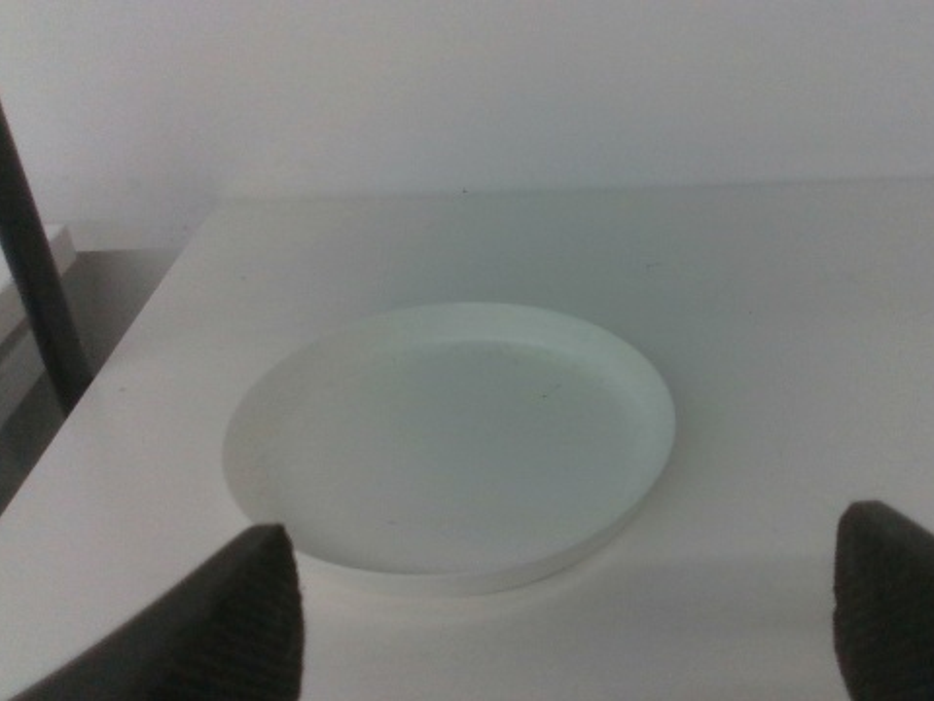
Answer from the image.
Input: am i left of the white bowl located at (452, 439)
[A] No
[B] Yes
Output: [A]
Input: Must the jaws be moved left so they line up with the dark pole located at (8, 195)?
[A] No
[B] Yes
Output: [B]
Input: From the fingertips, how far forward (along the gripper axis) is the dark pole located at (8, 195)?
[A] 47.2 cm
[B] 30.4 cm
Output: [B]
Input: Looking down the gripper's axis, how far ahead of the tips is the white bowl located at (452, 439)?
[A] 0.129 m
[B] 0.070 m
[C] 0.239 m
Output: [C]
